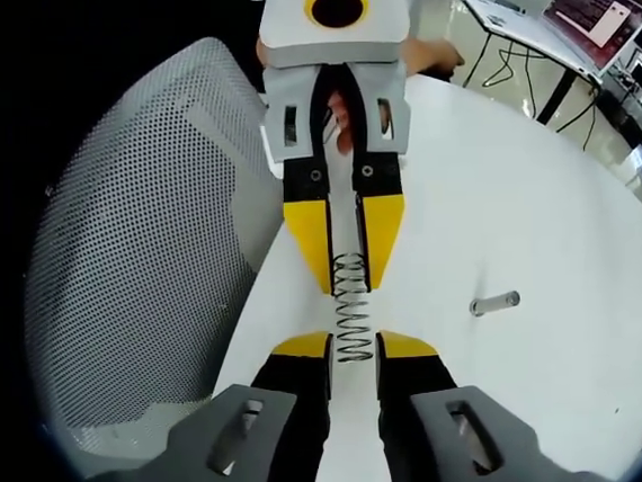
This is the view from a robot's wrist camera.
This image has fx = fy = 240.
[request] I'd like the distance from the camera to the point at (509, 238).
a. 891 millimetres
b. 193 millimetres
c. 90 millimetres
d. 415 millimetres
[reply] b
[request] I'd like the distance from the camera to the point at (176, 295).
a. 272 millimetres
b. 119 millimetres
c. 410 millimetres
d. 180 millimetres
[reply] d
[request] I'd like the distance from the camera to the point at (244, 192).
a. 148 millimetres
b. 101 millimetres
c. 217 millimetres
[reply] c
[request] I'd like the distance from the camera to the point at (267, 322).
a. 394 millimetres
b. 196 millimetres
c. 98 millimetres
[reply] b
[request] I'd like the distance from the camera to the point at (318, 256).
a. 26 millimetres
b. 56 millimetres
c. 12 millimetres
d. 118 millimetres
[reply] d
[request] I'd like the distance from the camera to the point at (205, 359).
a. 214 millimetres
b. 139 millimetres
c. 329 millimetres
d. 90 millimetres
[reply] a
